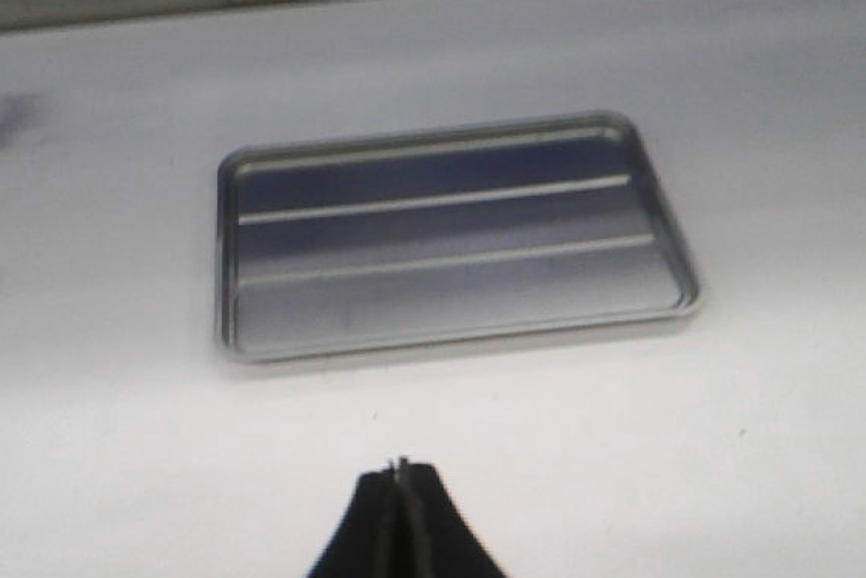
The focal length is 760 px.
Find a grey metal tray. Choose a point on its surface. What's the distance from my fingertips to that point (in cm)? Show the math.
Where the fingertips would meet: pixel (404, 526), depth ≈ 11.7 cm
Grey metal tray: pixel (524, 227), depth ≈ 39.9 cm
Forward = object depth - fingertip depth = 39.9 - 11.7 = 28.2 cm
Right of the fingertips ≈ 7.0 cm
Down from the fingertips ≈ -8.0 cm
Distance = √(forward² + right² + down²) = √(28.2² + 7.0² + (-8.0)²) = 30.1 cm
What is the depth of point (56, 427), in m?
0.347
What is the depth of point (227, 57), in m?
0.497
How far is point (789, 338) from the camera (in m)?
0.355
